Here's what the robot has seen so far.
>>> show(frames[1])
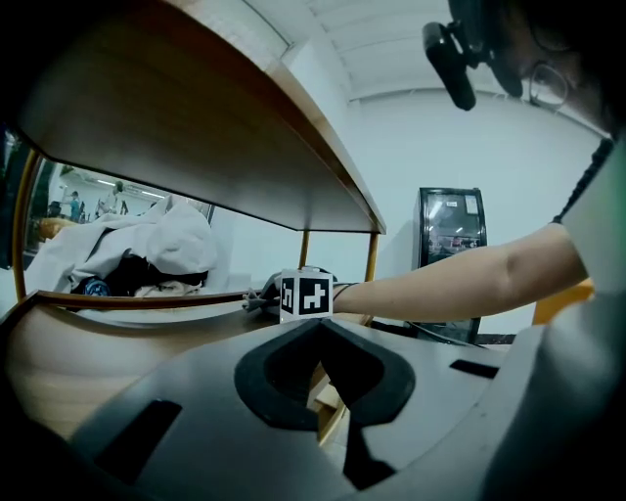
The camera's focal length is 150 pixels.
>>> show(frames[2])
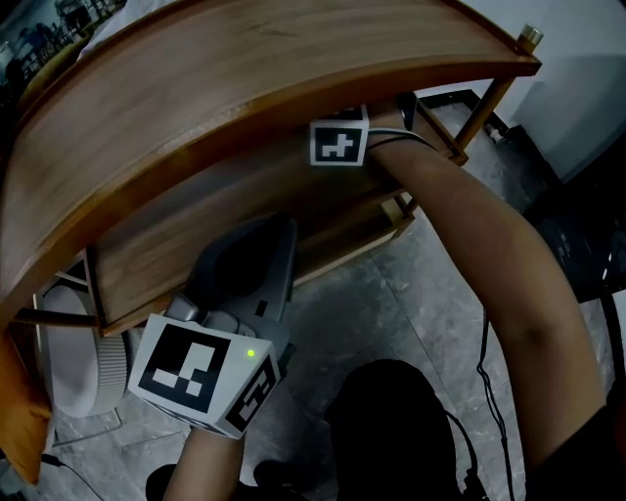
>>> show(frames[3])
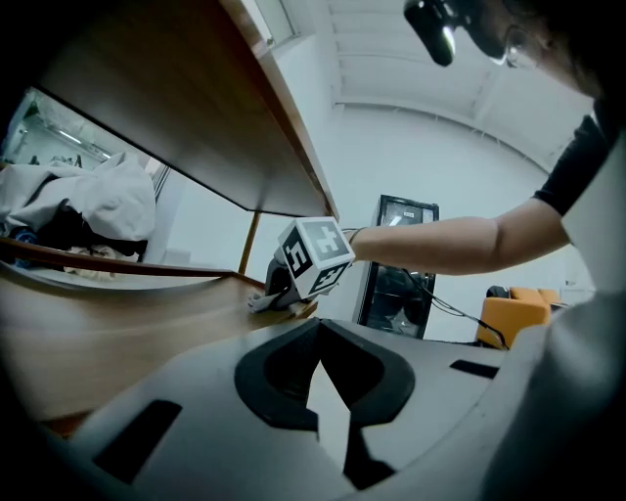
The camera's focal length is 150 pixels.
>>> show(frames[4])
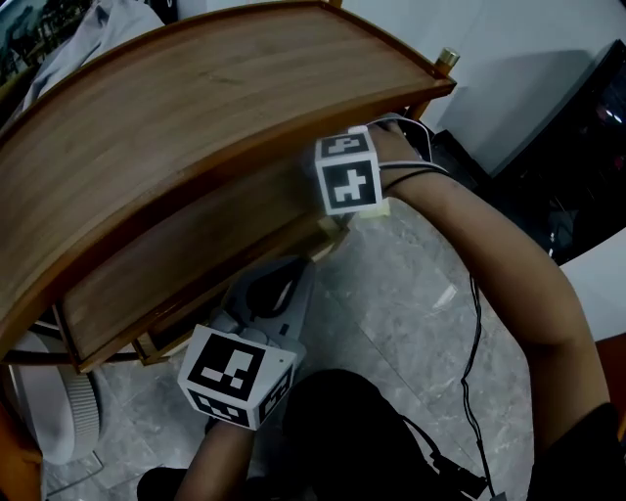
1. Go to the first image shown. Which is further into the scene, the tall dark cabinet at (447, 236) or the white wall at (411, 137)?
The farther one is the white wall.
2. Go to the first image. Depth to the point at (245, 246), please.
The camera is 507 millimeters from the point at (245, 246).
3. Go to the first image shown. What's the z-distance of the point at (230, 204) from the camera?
Roughly 262 millimeters from the viewpoint.
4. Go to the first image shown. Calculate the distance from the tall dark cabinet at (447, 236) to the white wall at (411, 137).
Best guess: 1096 millimeters.
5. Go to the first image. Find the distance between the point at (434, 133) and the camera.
It's 944 millimeters away.
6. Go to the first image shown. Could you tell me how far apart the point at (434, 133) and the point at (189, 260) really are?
It comes to 1941 millimeters.
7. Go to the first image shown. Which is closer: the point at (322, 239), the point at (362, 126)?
Going with the point at (322, 239).
